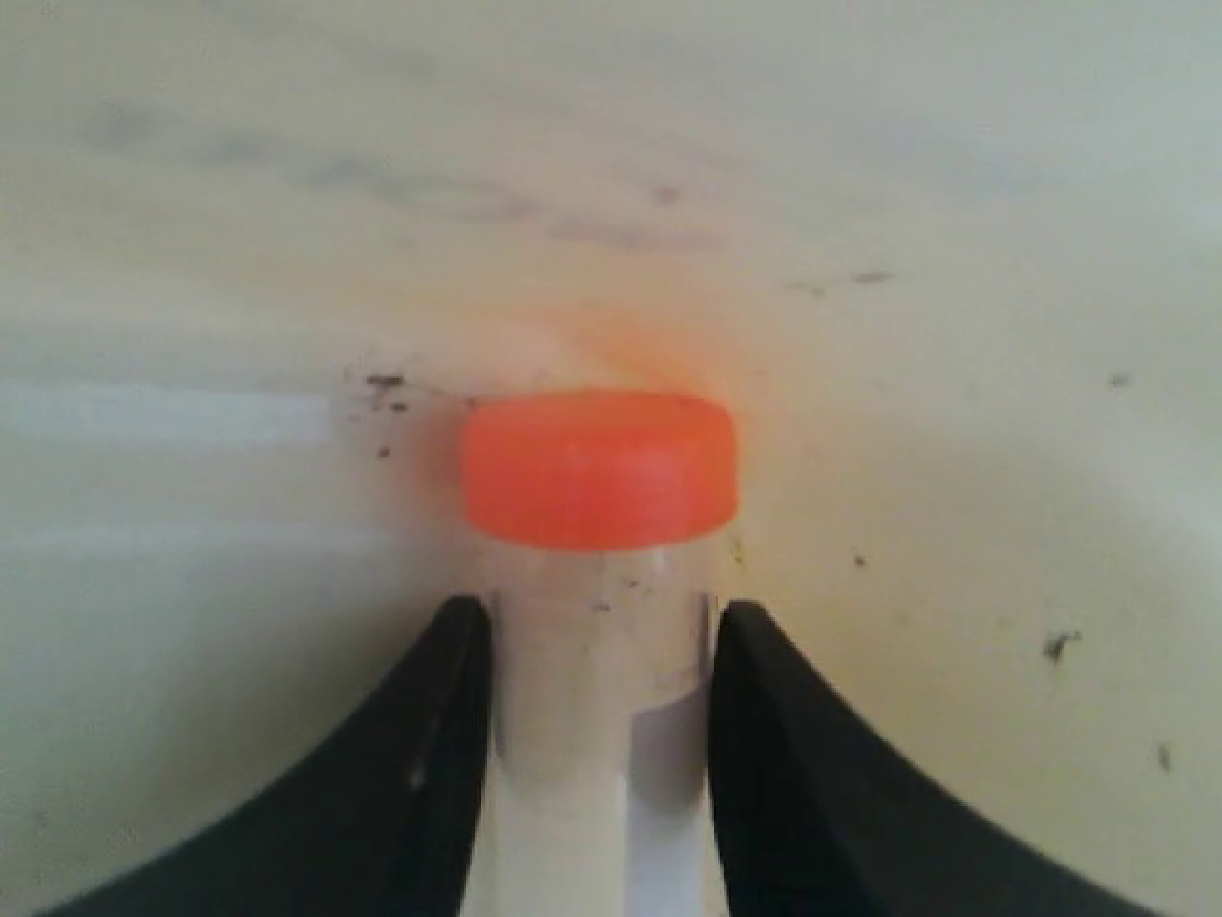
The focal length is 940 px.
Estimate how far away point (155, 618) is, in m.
0.102
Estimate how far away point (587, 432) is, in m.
0.092
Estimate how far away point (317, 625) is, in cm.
11.2
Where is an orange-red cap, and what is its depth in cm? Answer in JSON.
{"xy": [566, 469], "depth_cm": 9.1}
